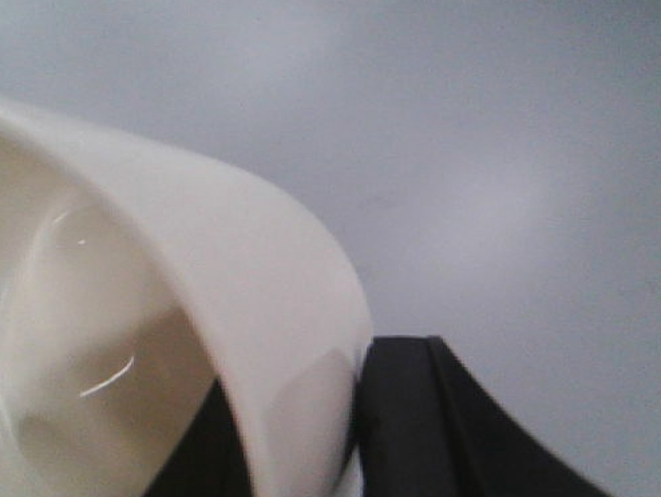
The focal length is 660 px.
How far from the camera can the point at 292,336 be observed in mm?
101

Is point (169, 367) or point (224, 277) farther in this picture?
point (169, 367)

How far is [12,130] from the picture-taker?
0.154m

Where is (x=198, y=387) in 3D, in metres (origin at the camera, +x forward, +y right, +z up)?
(0.162, -0.032, -0.033)

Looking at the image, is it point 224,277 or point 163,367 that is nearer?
point 224,277

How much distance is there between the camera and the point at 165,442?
6.31 inches

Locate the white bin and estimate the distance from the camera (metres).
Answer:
(109, 347), 0.165 metres

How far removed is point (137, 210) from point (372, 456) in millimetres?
93

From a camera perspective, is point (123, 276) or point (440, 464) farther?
point (123, 276)

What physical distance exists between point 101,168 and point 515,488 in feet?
0.386

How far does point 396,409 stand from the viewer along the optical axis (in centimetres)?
9.9

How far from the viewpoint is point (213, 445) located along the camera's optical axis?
0.084 metres

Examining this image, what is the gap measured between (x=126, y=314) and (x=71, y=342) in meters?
0.014

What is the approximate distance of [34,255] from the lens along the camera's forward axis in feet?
0.528

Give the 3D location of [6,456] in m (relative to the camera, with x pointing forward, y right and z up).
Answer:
(0.159, -0.076, -0.048)

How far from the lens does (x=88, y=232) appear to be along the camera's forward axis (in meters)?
0.160

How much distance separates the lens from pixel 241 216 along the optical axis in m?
0.168
